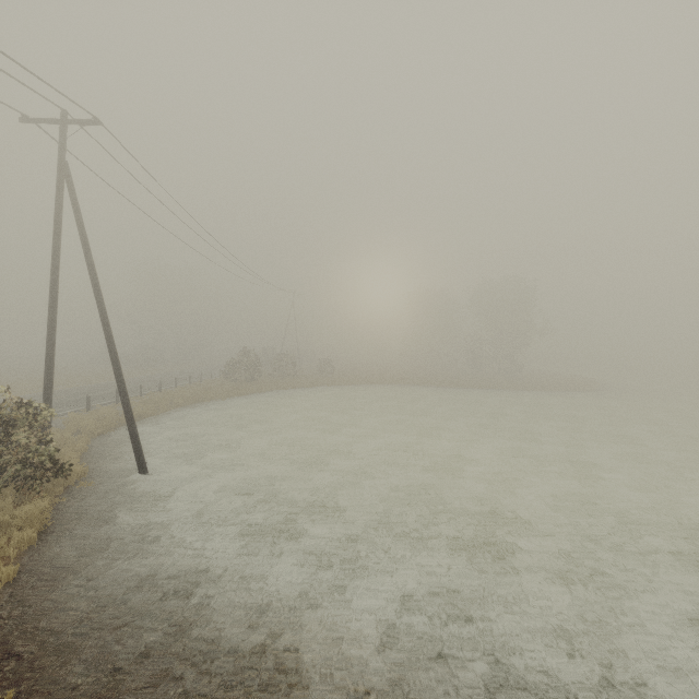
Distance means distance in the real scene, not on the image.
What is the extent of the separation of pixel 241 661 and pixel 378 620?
7.51 feet

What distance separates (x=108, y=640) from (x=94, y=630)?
15.1 inches

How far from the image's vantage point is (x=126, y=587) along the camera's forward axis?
6656mm

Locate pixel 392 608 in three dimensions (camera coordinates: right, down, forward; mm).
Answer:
(790, 4749, 6398)

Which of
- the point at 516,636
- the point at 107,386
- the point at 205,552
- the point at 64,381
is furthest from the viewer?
the point at 64,381

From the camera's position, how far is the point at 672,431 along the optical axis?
2134 centimetres

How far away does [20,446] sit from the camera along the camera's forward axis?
9688mm

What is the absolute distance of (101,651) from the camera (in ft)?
17.3

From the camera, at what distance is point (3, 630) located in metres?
5.55

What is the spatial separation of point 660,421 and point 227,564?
2939 centimetres

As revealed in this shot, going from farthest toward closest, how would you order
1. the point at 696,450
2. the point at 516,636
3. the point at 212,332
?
1. the point at 212,332
2. the point at 696,450
3. the point at 516,636

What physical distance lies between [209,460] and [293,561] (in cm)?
762

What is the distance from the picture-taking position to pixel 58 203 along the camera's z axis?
39.9 feet

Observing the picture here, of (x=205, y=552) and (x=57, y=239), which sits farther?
(x=57, y=239)

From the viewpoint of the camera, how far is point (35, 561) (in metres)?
7.25

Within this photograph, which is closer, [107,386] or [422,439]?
[422,439]

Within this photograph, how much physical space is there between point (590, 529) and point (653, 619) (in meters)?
3.47

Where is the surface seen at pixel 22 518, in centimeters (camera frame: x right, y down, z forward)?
(-762, 393, 814)

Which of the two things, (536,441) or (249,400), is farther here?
(249,400)

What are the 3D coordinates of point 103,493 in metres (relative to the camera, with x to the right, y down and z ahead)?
(-7.45, 4.34, 10.57)

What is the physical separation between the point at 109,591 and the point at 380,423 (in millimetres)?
16345

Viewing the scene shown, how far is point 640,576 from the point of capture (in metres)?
7.75
